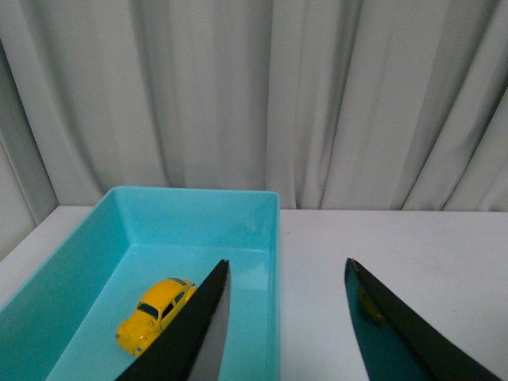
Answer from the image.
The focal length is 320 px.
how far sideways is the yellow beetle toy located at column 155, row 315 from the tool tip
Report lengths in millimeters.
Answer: Approximately 116 millimeters to the left.
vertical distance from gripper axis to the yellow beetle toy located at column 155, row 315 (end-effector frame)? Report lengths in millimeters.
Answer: Roughly 216 millimeters down.
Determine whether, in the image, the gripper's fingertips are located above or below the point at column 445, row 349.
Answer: In the image, the gripper's fingertips are above the point at column 445, row 349.
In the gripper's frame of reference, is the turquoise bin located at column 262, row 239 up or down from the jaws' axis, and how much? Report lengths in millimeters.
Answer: It's 230 millimeters down.
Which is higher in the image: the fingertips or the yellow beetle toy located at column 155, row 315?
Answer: In the image, the fingertips appear higher than the yellow beetle toy located at column 155, row 315.
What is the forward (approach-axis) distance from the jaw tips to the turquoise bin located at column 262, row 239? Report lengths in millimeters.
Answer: About 307 millimeters.
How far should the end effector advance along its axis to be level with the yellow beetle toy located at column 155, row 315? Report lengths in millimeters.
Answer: Close to 154 millimeters.
